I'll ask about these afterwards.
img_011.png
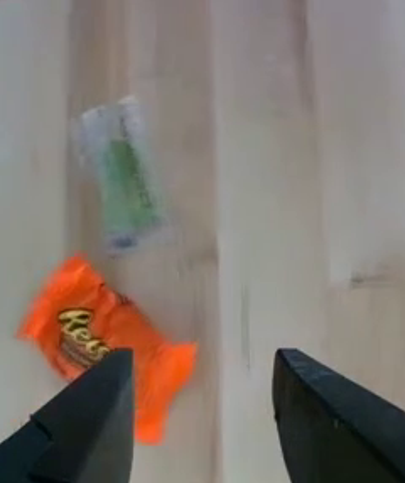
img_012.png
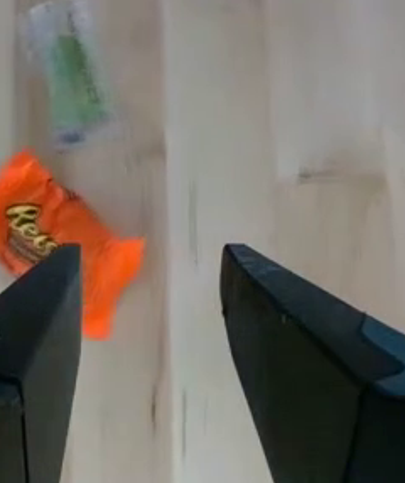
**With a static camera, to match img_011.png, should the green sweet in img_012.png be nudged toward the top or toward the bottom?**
toward the bottom

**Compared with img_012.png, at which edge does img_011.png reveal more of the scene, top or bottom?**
top

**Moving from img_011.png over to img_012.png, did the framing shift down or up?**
down

